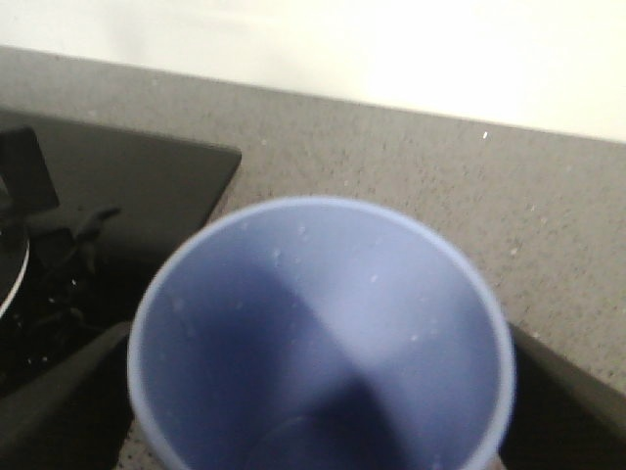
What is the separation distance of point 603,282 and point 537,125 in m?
0.159

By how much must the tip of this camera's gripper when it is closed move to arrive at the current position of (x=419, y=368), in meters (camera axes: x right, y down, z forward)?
(0.024, 0.004, 0.005)

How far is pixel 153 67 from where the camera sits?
0.414m

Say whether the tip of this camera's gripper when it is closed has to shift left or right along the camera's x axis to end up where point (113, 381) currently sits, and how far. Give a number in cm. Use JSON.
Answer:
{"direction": "left", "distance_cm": 4.5}

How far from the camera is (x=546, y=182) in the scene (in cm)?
34.7

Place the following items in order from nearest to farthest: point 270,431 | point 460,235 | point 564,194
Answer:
point 270,431 → point 460,235 → point 564,194

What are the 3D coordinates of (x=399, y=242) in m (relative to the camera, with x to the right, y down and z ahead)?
(0.022, 0.005, 0.117)

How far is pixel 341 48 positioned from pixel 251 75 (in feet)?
0.260

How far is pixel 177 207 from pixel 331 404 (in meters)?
0.177

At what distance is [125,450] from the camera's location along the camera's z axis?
19.4 cm

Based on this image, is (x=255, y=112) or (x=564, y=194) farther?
(x=255, y=112)

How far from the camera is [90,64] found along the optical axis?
0.414 metres

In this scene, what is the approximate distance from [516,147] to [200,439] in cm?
33.8

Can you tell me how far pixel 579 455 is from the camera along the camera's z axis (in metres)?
0.085

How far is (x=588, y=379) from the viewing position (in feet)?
0.274

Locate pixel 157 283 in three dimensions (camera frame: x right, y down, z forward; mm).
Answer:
(-32, 12, 101)

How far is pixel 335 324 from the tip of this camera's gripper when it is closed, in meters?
0.022

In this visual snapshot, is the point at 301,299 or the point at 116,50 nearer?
the point at 301,299

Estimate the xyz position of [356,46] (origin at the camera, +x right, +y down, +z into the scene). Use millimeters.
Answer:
(36, -136, 372)

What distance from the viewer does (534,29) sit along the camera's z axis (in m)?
0.345

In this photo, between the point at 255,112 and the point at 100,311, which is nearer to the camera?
the point at 100,311

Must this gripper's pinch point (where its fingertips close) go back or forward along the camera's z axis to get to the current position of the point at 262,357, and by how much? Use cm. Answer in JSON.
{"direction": "forward", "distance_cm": 2.1}

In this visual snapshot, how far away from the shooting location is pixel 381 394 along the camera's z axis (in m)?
0.138

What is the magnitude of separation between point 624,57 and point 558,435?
352 millimetres

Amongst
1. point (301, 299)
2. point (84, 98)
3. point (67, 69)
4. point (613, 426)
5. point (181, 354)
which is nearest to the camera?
point (613, 426)

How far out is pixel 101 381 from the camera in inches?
3.92

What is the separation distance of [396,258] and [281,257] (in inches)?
1.15
